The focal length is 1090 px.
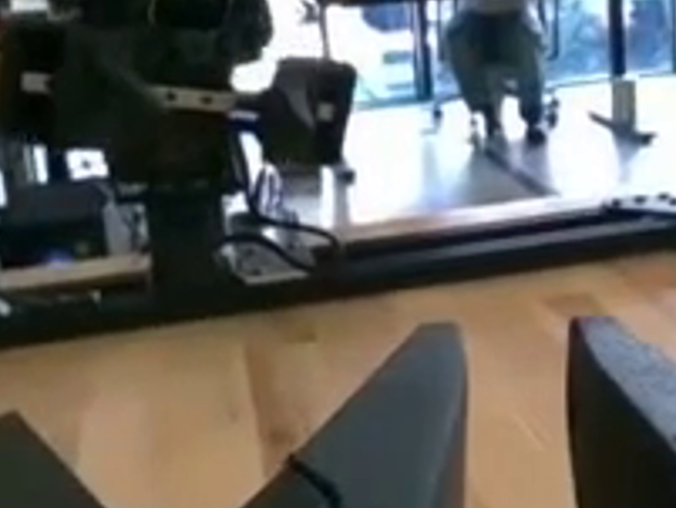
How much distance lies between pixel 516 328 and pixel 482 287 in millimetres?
74

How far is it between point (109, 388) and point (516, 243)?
30.2 centimetres

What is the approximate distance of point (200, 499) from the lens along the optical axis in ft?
1.64

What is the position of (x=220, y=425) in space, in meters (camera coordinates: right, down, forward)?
(-0.058, 0.087, 0.568)

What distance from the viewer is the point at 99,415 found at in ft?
1.96

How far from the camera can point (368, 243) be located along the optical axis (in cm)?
78.5

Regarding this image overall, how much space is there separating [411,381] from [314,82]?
0.53 meters

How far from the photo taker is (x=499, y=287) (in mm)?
724

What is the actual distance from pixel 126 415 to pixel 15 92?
0.583 feet

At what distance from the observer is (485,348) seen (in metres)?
0.63

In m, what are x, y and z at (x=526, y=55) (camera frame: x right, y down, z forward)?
(0.629, -0.658, 3.519)

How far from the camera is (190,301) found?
0.71 metres

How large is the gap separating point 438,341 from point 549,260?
678 mm

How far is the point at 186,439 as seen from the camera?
560mm

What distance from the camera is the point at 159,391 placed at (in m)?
0.62

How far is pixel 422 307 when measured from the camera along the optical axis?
2.310 feet

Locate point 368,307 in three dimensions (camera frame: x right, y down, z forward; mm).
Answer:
(22, 34, 712)

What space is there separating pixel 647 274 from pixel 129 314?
13.49 inches
